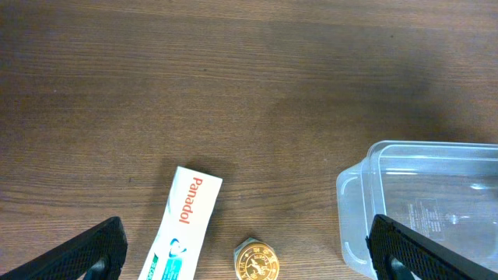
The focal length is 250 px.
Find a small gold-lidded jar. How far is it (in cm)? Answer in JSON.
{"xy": [254, 256], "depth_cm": 22.9}
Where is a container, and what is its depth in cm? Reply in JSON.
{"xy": [424, 183], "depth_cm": 32.2}
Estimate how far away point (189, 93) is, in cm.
32.9
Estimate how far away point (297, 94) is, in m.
0.34
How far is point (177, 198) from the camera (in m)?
0.26
